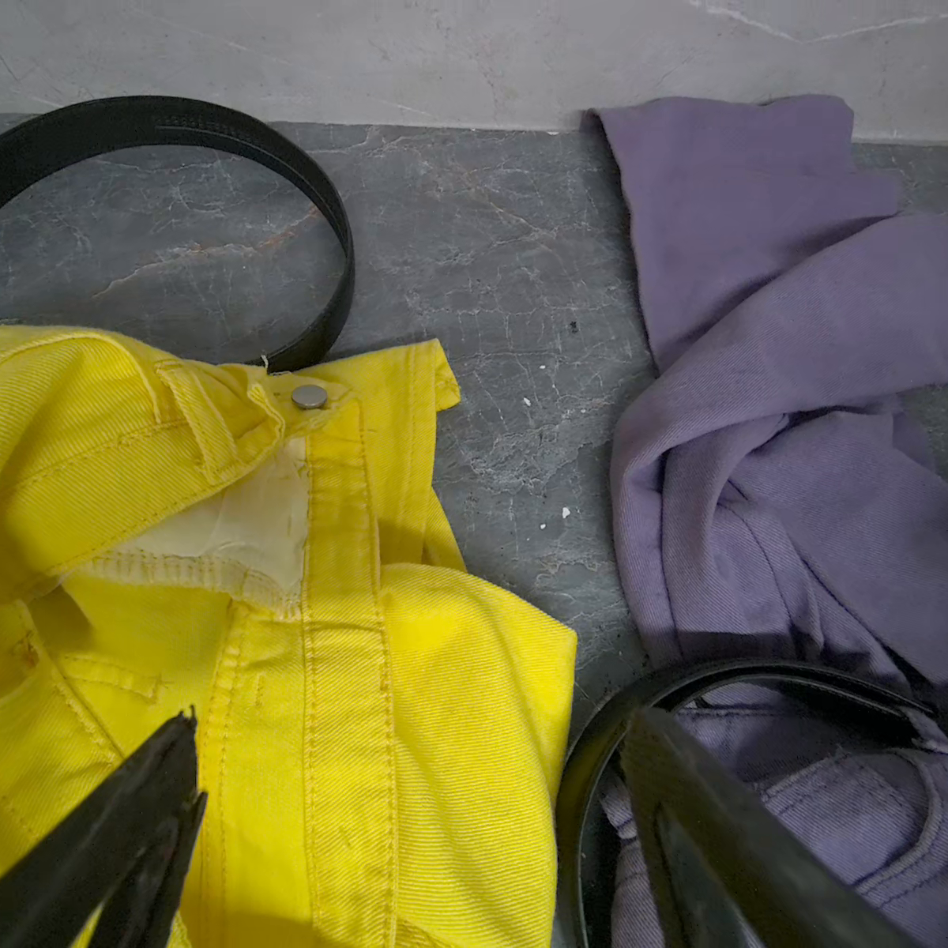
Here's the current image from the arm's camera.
<question>How should I move — left/right, up/down — so the gripper aims at the black belt seen at column 99, row 126?
A: right 222 millimetres, up 111 millimetres
B: left 222 millimetres, down 111 millimetres
C: right 222 millimetres, down 111 millimetres
D: left 222 millimetres, up 111 millimetres</question>
<answer>D</answer>
<question>What is the separation between the fingertips and the mauve cloth garment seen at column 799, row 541?
A: 286 millimetres
B: 1275 millimetres
C: 775 millimetres
D: 471 millimetres</question>
<answer>A</answer>
<question>my fingertips and the yellow cloth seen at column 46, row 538: how far apart?
A: 103 millimetres
B: 158 millimetres
C: 241 millimetres</question>
<answer>B</answer>
<question>How deep is the black belt seen at column 99, row 126 relative to the fingertips, in the gripper's pointing direction?
A: 93 millimetres
B: 184 millimetres
C: 364 millimetres
D: 47 millimetres</question>
<answer>C</answer>
